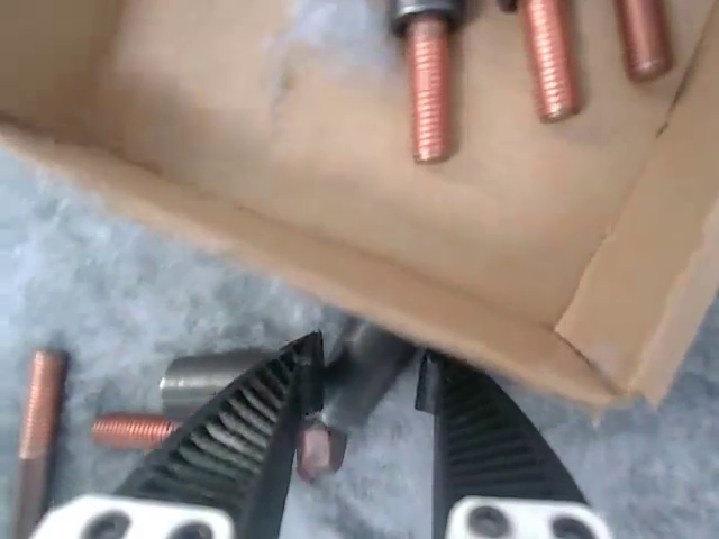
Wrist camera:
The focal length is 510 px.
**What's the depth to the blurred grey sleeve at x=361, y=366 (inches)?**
4.8 inches

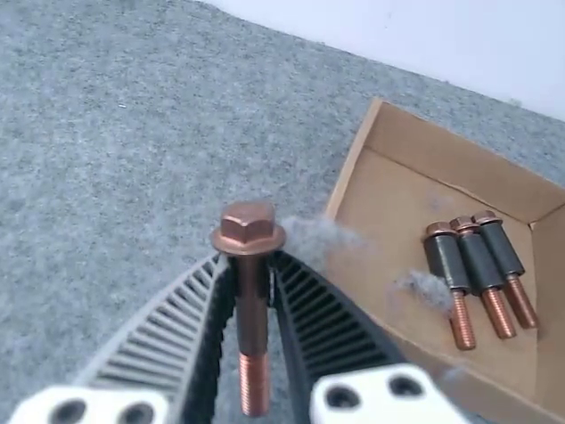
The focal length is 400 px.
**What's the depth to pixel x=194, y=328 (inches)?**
3.6 inches

